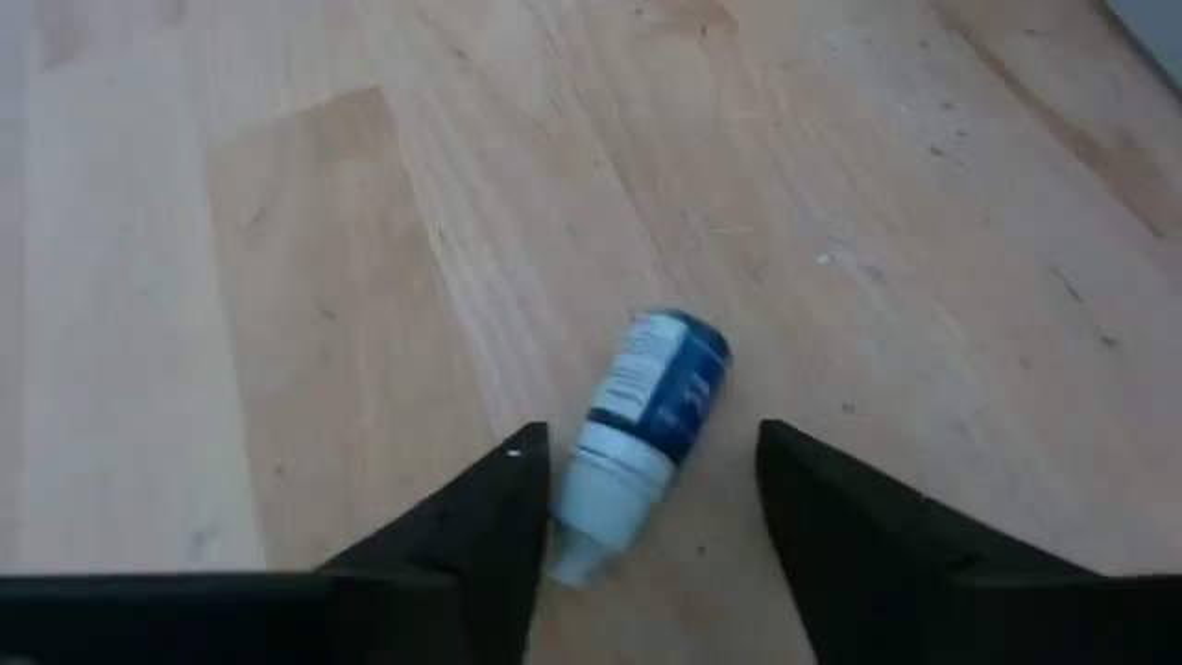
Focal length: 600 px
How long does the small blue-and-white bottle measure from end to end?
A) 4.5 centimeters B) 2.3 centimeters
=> A)
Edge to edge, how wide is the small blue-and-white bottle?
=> 1.6 centimeters
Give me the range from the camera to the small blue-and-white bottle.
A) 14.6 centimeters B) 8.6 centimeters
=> B)
